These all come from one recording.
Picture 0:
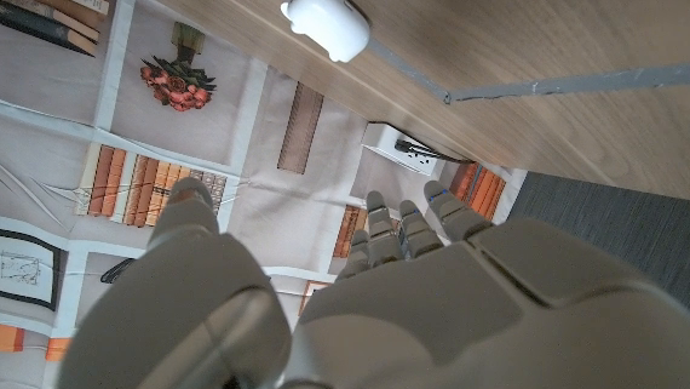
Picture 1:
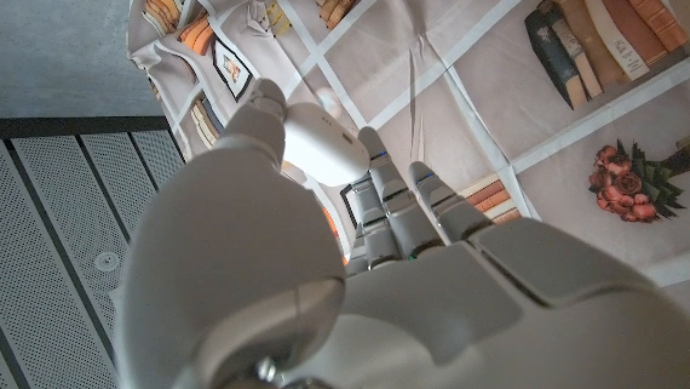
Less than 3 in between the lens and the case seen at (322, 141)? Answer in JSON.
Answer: {"result": false}
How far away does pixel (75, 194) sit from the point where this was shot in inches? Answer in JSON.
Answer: {"result_in": 41.6}
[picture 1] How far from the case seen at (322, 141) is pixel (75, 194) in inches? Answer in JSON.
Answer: {"result_in": 55.2}
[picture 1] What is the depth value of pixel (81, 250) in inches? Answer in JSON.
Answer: {"result_in": 39.4}
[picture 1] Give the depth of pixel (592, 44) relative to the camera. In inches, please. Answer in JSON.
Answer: {"result_in": 12.3}
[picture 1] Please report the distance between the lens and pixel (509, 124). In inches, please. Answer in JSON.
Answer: {"result_in": 14.2}
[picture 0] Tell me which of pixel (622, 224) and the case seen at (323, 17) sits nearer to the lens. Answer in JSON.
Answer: {"result": "case seen at (323, 17)"}
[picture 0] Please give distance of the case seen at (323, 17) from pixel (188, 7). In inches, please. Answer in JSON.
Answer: {"result_in": 10.8}
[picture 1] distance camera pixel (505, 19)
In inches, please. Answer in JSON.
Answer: {"result_in": 13.3}
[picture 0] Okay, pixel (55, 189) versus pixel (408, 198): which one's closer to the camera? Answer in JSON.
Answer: {"result": "pixel (55, 189)"}
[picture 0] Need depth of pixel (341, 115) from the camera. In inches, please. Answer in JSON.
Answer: {"result_in": 20.1}
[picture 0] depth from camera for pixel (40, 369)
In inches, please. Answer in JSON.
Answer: {"result_in": 16.7}
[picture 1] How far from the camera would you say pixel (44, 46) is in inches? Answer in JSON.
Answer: {"result_in": 32.6}
